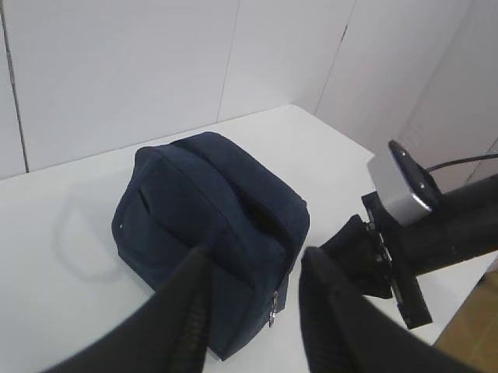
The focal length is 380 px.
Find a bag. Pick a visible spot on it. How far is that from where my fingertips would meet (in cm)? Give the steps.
Where the fingertips would meet: pixel (257, 286), depth ≈ 12.0 cm
Bag: pixel (210, 203), depth ≈ 38.7 cm
Ahead = object depth − fingertip depth = 38.7 − 12.0 = 26.7 cm
Right of the fingertips ≈ -4.2 cm
Down from the fingertips ≈ -0.6 cm
Straight-line distance = √(ahead² + right² + down²) = √(26.7² + (-4.2)² + (-0.6)²) = 27.0 cm
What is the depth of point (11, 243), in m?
0.504
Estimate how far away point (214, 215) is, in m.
0.385
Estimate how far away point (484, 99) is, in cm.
133.3
